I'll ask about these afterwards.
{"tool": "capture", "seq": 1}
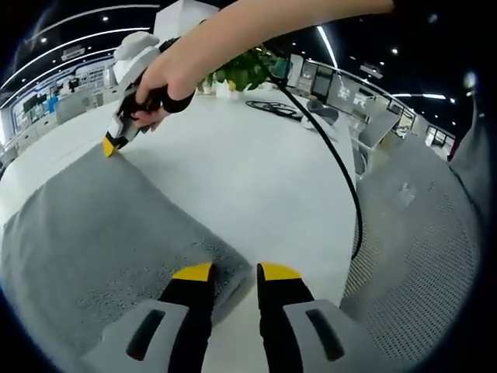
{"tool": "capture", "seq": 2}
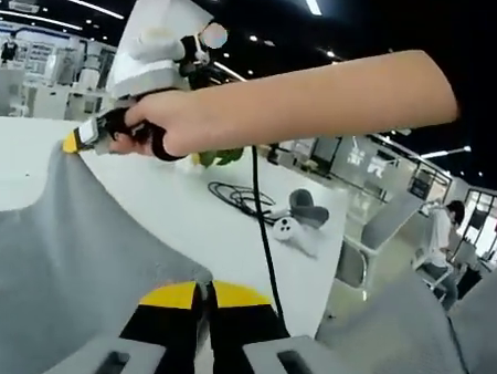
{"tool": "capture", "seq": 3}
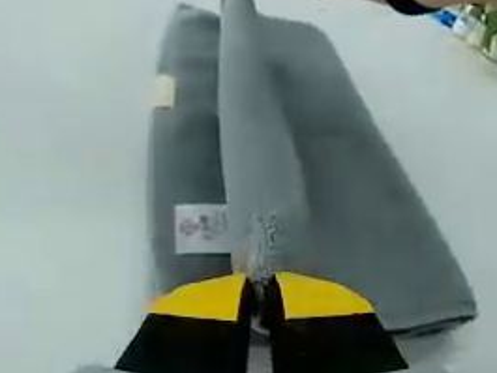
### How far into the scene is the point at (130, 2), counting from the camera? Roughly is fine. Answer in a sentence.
I'd say 0.37 m.

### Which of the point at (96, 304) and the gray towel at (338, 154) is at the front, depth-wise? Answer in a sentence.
Pretty sure it's the point at (96, 304).

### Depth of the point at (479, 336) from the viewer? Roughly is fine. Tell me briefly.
Somewhere near 0.22 m.

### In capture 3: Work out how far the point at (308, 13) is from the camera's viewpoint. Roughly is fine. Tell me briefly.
Approximately 0.53 m.

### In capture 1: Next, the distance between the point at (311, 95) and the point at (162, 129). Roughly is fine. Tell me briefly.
approx 6.88 m

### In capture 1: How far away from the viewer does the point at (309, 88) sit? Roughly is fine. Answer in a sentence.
It's about 5.27 m away.

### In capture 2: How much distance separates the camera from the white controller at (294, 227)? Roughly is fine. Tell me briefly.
Estimated at 0.57 m.

